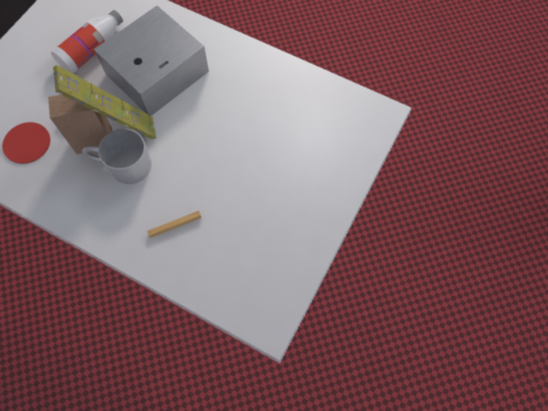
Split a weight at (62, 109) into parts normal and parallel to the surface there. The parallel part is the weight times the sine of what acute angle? 0 degrees.
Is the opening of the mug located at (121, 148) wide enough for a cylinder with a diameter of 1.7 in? Yes.
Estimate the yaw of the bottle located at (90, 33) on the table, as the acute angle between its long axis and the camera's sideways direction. 51 degrees.
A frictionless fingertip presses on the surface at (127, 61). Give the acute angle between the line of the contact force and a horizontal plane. 90 degrees.
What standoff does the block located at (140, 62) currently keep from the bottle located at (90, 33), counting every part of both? 1.6 in.
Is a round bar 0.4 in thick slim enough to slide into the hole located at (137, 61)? Yes.
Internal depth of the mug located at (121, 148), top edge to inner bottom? 2.4 in.
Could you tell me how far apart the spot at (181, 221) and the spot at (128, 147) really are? 7.6 in.
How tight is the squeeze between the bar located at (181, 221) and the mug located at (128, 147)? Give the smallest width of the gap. 4.1 in.
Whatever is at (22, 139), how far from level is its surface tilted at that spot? 0 degrees.
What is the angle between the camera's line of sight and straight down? 23 degrees.
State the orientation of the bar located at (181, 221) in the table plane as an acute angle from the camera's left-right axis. 23 degrees.
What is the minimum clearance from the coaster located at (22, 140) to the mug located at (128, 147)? 3.8 in.
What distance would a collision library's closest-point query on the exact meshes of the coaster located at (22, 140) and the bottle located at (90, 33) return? 4.9 in.
